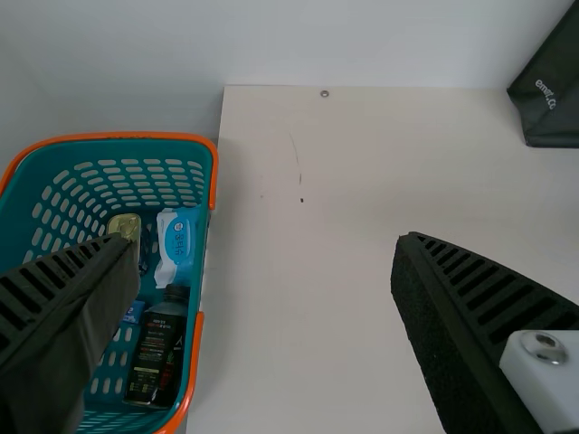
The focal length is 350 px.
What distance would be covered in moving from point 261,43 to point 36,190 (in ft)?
1.242

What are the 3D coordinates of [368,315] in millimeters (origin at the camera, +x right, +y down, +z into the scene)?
(97, 127, 430)

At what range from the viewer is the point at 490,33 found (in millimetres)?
516

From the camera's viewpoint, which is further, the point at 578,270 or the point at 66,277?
the point at 578,270

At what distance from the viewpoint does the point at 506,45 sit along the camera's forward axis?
0.534 meters

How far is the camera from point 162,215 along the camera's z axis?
1.937 ft

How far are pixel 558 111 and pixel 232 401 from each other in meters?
0.587

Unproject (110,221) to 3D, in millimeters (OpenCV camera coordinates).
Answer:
(-296, 16, 582)

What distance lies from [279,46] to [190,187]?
26.2 cm

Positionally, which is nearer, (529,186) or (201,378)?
(201,378)

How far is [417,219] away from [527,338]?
0.449 metres

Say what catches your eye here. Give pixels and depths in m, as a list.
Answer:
- basket (198, 253): 0.413 m
- blue-white packet (177, 244): 0.559 m
- coffee bottle (156, 357): 0.470 m

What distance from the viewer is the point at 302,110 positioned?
0.577 meters

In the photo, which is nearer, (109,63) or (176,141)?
(176,141)

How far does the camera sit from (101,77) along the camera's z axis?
1.892 feet

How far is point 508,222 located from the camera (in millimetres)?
490

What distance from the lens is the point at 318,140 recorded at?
55.0 centimetres

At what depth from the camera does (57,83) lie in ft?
1.921
